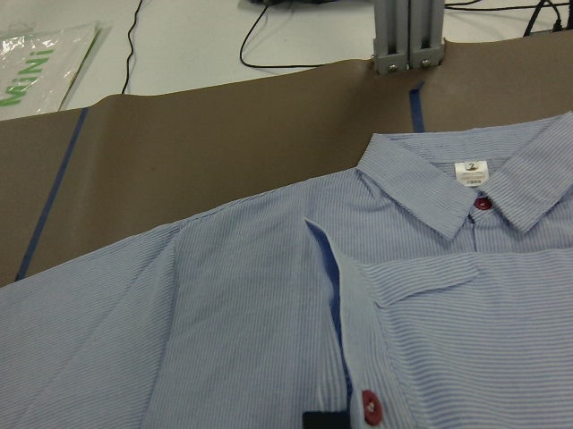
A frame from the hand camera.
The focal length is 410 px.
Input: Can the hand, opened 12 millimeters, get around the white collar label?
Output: No.
